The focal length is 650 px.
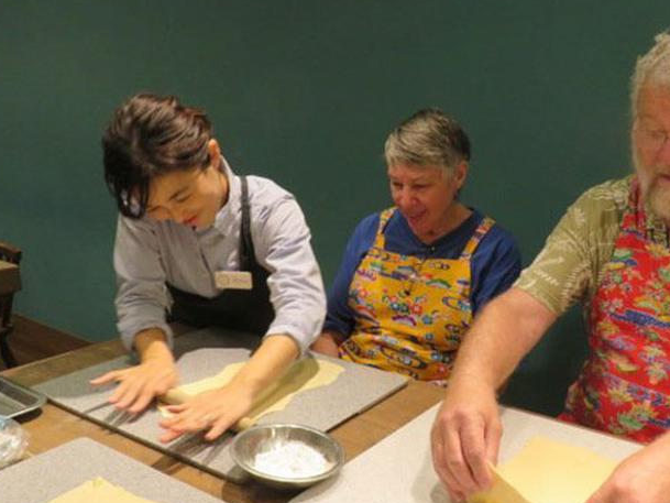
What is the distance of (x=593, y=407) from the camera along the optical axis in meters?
1.32

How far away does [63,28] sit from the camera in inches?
138

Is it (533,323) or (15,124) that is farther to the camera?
(15,124)

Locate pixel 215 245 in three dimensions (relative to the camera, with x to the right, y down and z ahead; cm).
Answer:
(-27, -1, 153)

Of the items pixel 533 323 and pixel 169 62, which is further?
pixel 169 62

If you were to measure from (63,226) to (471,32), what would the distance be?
264 centimetres

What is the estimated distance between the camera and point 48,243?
3860mm

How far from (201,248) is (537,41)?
110 cm

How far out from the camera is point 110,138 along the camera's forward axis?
1.32 m

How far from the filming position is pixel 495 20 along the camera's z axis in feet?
6.28

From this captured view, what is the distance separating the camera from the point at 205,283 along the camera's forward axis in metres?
1.58

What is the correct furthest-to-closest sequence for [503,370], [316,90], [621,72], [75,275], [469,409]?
[75,275] > [316,90] > [621,72] > [503,370] > [469,409]

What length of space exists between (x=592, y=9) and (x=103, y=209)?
260 cm

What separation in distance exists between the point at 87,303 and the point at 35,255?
586 mm

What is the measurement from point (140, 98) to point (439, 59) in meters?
1.06

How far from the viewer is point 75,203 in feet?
12.0

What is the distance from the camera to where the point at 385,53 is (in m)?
2.21

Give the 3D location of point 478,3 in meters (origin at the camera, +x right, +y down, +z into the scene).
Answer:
(0.43, -0.75, 1.95)

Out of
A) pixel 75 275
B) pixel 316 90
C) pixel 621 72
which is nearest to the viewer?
pixel 621 72

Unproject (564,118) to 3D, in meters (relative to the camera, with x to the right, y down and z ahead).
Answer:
(0.65, -0.38, 1.81)

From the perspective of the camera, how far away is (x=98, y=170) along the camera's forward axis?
349cm

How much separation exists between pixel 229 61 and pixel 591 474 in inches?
90.3

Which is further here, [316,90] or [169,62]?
[169,62]
